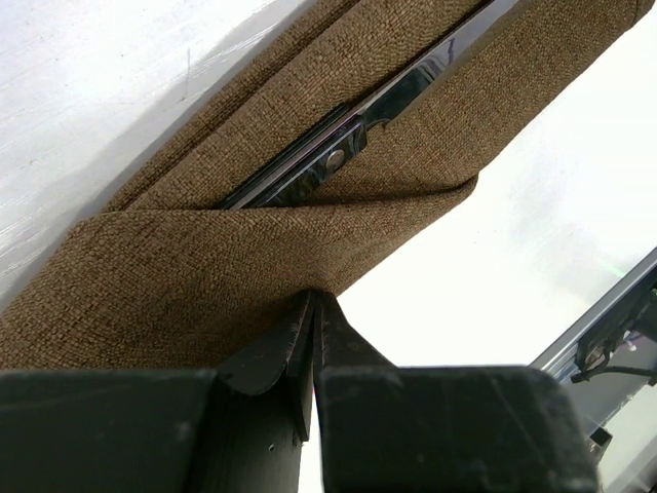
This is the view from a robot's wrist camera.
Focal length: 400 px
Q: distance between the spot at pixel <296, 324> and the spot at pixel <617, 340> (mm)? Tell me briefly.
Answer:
I get 457 mm.
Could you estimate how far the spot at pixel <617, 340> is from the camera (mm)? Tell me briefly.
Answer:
The camera is 426 mm from the spot at pixel <617, 340>.
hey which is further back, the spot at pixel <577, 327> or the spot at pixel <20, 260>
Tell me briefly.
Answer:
The spot at pixel <577, 327>, it's more distant.
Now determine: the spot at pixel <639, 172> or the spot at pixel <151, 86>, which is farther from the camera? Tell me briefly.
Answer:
The spot at pixel <639, 172>, by depth.
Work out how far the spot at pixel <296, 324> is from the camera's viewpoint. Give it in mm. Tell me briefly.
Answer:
The camera is 105 mm from the spot at pixel <296, 324>.
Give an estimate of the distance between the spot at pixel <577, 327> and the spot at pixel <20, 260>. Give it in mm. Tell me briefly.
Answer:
Approximately 422 mm.
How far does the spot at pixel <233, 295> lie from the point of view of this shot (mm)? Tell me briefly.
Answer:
Depth: 119 mm.
